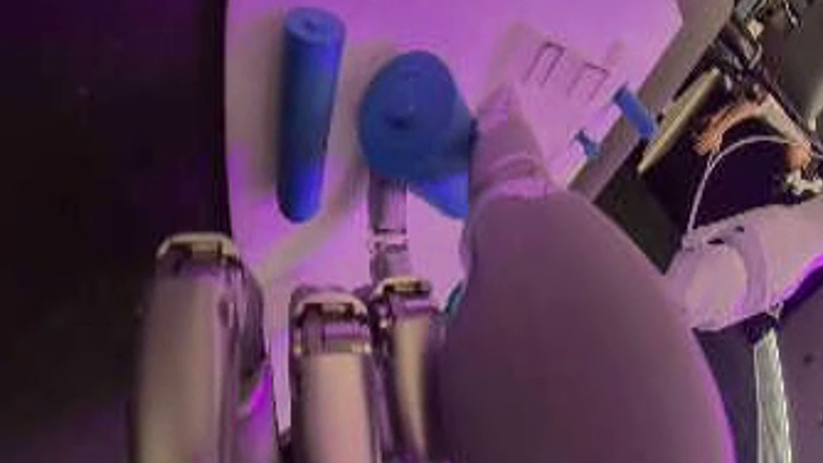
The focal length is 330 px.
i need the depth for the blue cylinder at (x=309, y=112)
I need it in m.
0.072 metres
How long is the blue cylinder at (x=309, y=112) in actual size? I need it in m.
0.049 metres
